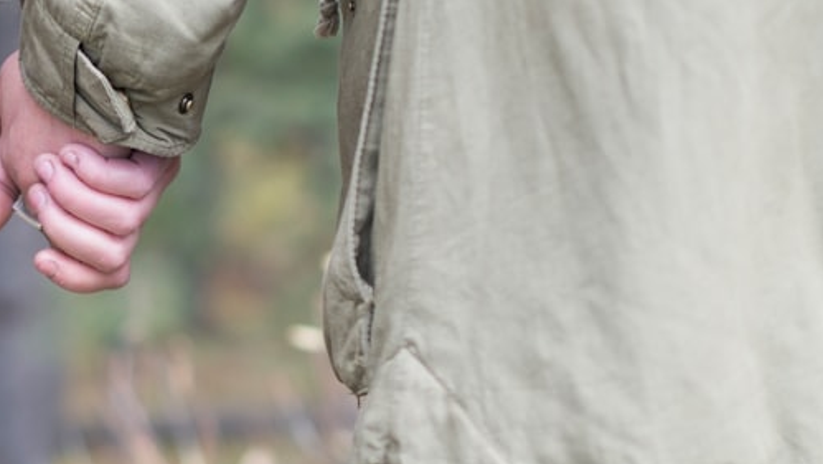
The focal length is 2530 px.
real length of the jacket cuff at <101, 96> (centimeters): 12.4
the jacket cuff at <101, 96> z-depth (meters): 1.556
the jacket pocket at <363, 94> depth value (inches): 59.2
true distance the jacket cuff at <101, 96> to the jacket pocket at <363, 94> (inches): 6.4
